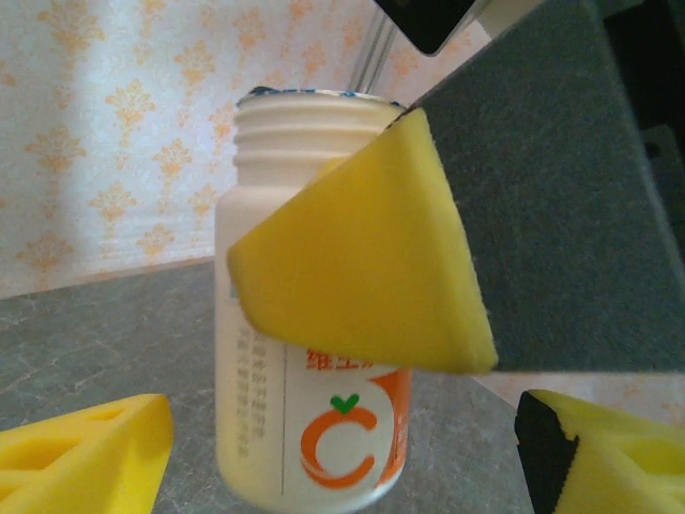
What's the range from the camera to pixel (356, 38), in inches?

28.6 in

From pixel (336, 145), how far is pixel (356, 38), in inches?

29.6 in

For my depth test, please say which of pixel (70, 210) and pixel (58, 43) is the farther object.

pixel (70, 210)

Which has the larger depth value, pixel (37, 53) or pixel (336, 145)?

pixel (37, 53)

